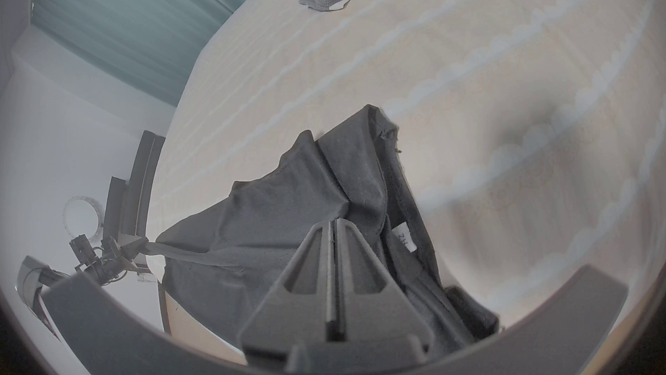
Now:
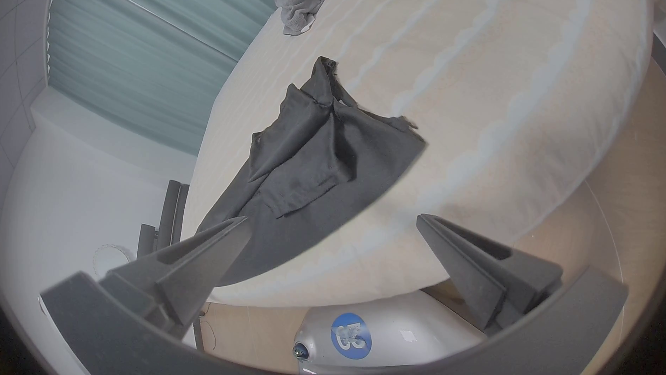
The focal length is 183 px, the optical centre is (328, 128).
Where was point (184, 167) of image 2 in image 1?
[161, 117]
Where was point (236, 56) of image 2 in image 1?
[232, 6]
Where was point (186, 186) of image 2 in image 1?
[160, 140]
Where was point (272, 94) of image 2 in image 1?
[269, 102]
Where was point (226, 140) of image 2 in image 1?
[201, 130]
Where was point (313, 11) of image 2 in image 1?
out of view
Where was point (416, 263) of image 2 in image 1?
out of view
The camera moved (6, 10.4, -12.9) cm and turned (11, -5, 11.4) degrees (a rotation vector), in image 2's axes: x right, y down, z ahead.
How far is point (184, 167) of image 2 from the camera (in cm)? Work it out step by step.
Match in image 1: (161, 117)
Lens distortion: too large to triangulate
Depth by eye: about 206.4 cm
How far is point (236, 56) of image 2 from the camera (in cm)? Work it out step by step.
Match in image 1: (232, 6)
Lens distortion: too large to triangulate
Depth by eye: about 153.3 cm
